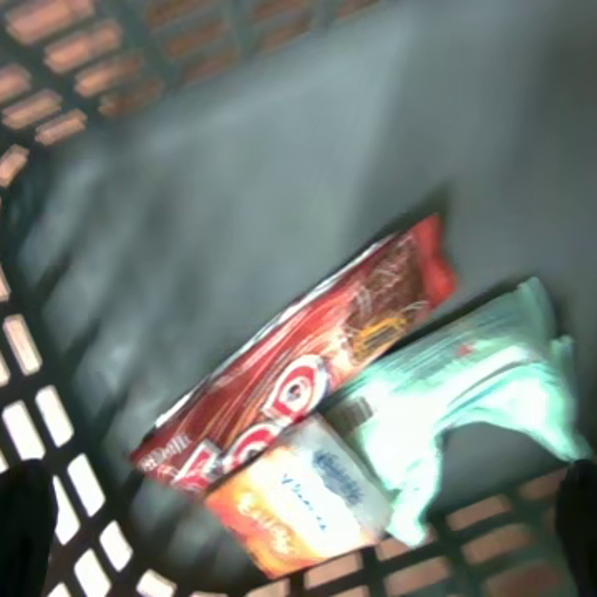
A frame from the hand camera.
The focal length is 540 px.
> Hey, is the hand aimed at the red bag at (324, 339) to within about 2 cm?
no
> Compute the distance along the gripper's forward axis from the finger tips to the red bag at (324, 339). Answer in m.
0.127 m
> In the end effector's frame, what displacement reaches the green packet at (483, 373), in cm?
7.4 cm right / 5.2 cm down / 11.4 cm forward
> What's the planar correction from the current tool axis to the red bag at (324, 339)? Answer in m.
0.009 m right / 0.043 m down
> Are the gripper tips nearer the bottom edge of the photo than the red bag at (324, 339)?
yes
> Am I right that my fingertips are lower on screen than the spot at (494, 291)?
yes
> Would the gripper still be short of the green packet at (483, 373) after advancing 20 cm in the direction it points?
no
